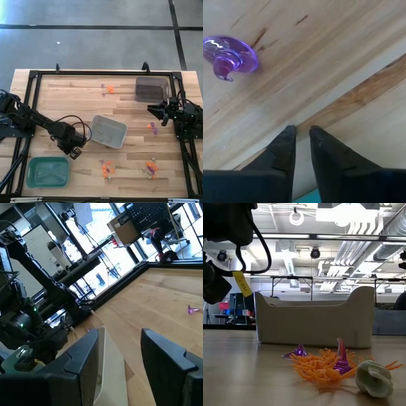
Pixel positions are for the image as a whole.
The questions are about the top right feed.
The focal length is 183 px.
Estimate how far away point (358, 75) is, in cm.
9.2
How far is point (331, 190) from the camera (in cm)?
6.9
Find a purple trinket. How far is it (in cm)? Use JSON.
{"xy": [227, 56], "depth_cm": 7.2}
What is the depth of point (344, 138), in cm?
11.8
